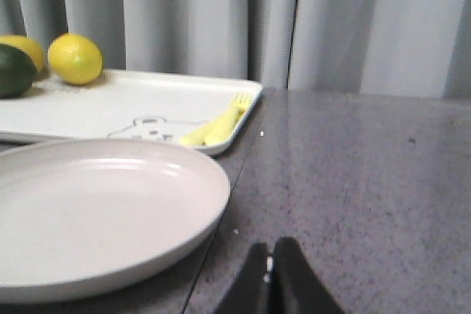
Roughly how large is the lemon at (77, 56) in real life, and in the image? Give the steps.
Actual size ≈ 6.4 cm
Edge pixels: (58, 76), (92, 42)
Size in the image = √((92 - 58)² + (76 - 42)²) = 48 px
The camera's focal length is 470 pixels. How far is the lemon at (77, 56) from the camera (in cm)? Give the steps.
Distance = focal length · actual size / size in the image = 470 · 6.4 / 48 = 62.7 cm
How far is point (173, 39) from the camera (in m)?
0.739
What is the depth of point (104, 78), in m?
0.689
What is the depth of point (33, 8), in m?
0.721
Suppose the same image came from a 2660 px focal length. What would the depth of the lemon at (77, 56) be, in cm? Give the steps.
Distance = focal length · actual size / size in the image = 2660 · 6.4 / 48 = 354.7 cm
